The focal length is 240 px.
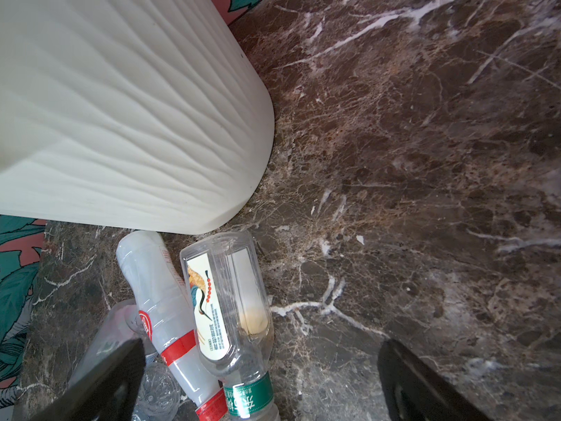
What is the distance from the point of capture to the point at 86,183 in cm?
13.8

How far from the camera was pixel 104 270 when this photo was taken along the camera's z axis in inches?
14.99

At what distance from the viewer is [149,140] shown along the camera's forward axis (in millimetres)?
148

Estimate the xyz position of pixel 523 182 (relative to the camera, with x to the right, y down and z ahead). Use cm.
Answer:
(15.7, -1.7, 16.9)

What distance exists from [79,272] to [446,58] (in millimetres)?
607

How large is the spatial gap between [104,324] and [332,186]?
0.926 ft

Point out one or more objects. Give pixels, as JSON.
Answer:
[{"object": "clear crane-label bottle", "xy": [228, 302]}]

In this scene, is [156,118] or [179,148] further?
[179,148]

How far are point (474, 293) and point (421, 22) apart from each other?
21.0 cm

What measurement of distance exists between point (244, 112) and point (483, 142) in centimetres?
18.4

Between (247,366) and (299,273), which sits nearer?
(247,366)

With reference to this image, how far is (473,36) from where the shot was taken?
20.1 cm

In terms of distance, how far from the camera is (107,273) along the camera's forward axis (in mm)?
373

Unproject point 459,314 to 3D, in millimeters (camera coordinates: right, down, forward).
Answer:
(119, 65, 168)

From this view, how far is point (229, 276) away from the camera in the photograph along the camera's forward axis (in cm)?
19.0

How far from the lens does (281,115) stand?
0.272 m

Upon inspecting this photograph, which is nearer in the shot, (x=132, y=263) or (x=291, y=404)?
(x=291, y=404)

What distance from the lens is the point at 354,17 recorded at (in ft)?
0.831
